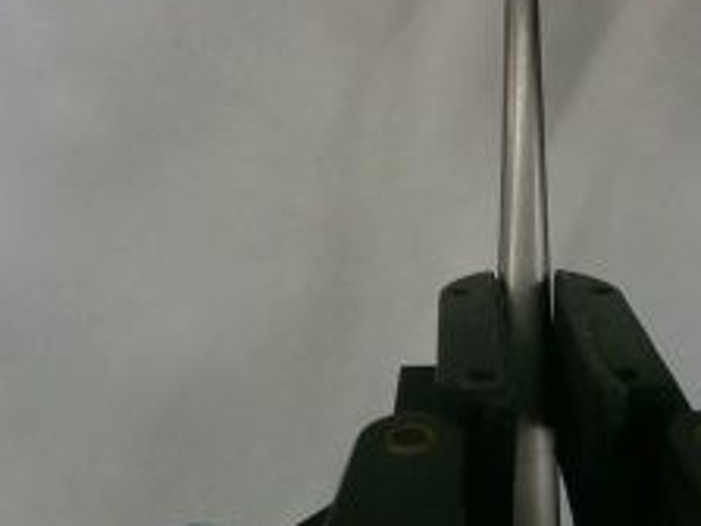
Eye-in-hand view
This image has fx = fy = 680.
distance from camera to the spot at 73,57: 168 mm
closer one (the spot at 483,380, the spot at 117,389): the spot at 483,380
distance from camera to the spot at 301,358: 157 mm
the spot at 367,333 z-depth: 156 mm
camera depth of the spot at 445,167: 157 mm
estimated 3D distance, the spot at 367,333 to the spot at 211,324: 35 mm
